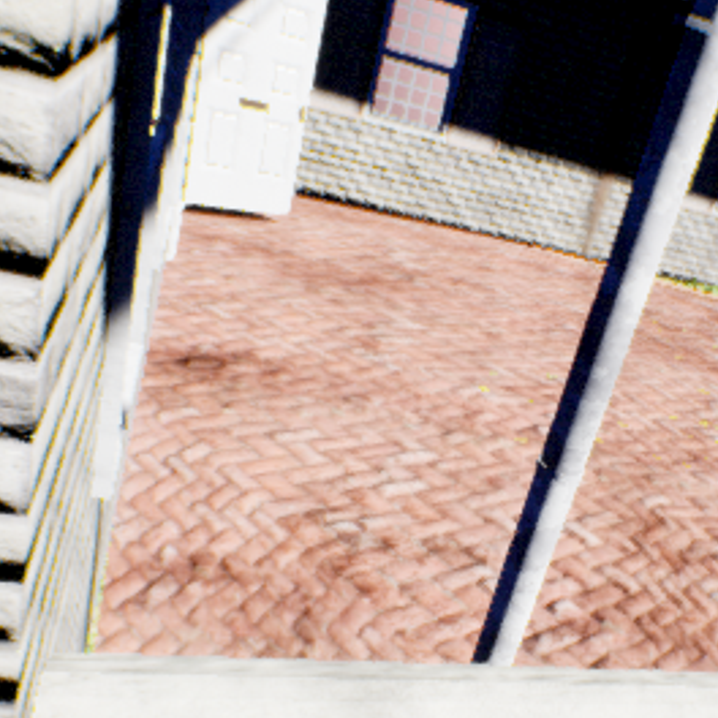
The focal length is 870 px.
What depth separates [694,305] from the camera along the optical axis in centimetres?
1072

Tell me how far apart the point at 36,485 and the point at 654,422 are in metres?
5.96

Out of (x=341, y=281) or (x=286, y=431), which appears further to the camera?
(x=341, y=281)

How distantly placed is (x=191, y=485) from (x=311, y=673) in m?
2.78

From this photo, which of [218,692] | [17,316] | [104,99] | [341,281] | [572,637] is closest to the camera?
[17,316]

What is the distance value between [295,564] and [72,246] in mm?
2897

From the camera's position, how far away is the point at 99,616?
3.67 meters

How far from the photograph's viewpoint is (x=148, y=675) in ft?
5.98

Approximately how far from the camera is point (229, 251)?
8589mm

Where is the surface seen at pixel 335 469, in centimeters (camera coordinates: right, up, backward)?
(-10, -64, -502)

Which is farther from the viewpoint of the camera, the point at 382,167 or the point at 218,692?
the point at 382,167

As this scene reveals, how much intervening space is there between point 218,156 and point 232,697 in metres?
8.02

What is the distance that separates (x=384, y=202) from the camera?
37.5ft

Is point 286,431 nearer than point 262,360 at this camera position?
Yes

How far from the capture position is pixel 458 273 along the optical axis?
9.67 m

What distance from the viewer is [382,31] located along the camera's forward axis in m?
10.6

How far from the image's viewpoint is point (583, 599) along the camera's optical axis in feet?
13.6

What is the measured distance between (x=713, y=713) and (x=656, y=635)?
6.83ft

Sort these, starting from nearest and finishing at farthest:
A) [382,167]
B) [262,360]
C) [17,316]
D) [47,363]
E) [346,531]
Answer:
[17,316] → [47,363] → [346,531] → [262,360] → [382,167]

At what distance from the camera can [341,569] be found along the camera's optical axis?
13.5 feet

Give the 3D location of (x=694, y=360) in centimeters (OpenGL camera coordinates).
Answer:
(343, -1, -845)

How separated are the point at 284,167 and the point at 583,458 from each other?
8000 mm

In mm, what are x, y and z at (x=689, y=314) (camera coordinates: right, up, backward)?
(4071, 553, -10246)
